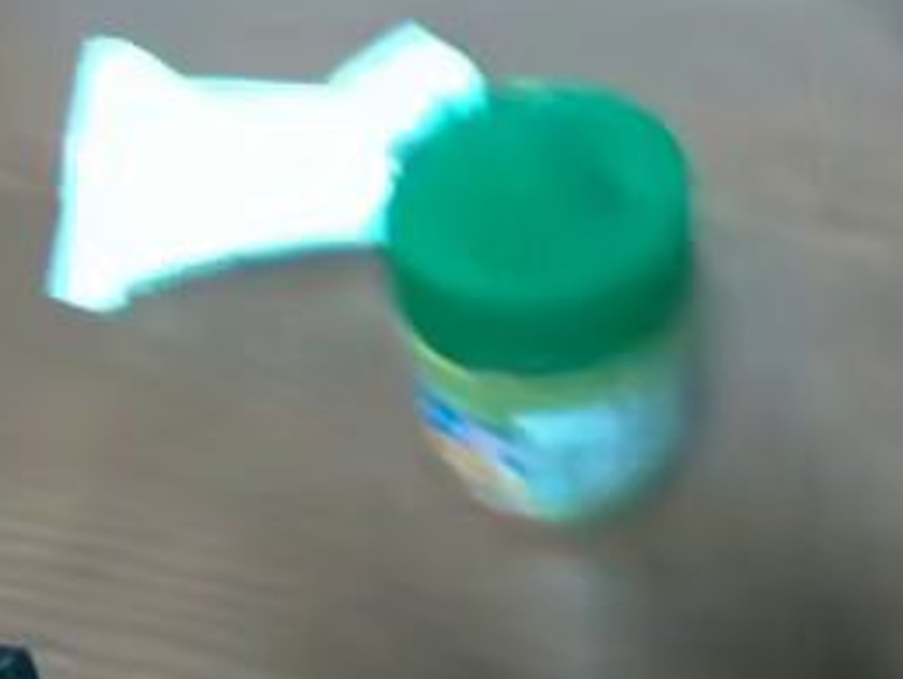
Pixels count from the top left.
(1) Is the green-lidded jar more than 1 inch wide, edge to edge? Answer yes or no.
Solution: Yes.
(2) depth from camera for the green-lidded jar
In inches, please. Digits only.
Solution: 9.2
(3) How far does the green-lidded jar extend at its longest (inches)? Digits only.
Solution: 4.0
